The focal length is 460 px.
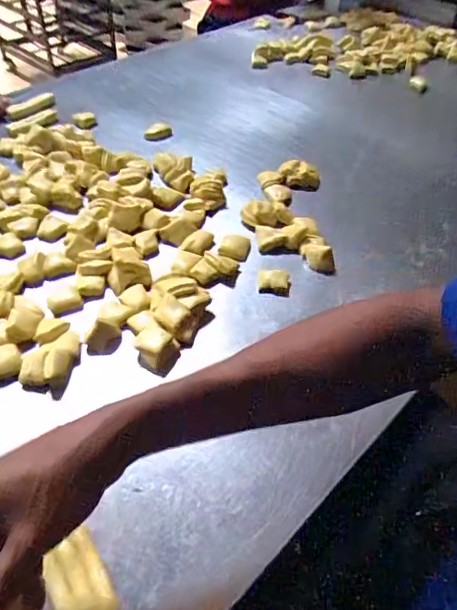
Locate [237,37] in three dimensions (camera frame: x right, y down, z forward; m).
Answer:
(0.025, -0.757, 1.301)

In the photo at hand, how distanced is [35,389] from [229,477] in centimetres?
23.3

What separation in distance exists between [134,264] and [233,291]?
0.136m

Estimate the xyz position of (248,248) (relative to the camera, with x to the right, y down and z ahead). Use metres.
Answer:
(0.030, -0.082, 0.673)

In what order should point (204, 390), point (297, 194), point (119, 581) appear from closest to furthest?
point (204, 390) → point (119, 581) → point (297, 194)

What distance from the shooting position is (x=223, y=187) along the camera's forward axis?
753 millimetres

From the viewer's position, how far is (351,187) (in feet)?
2.725

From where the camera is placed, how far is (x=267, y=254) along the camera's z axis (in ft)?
2.197

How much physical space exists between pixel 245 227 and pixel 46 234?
0.985 ft

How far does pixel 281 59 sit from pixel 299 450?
1.064 meters

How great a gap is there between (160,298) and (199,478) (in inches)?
9.12

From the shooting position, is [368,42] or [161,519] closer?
[161,519]

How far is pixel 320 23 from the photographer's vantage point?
1365 millimetres

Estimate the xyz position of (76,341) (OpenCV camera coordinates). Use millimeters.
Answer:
(-180, 43, 541)

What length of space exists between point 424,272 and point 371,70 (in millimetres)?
737

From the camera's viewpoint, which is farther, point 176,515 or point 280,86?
point 280,86

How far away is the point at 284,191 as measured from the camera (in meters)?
0.762

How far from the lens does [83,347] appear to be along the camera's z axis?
0.536 metres

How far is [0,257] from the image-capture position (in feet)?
2.124

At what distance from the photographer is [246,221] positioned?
721 millimetres

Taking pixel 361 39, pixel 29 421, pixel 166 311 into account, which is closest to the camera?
pixel 29 421

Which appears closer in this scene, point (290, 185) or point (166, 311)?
point (166, 311)

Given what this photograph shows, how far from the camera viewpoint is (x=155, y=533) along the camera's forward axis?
411 millimetres
